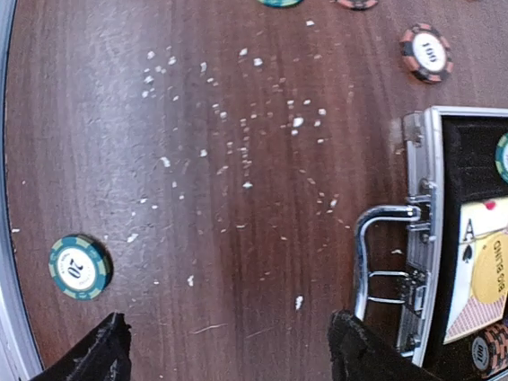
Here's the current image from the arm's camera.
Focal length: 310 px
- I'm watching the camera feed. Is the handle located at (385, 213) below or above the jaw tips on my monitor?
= above
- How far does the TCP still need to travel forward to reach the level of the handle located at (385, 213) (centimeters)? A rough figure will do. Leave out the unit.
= 6
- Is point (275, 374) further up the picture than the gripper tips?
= no
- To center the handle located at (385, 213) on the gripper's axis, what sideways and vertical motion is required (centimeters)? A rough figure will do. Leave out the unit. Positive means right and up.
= (+8, +1)
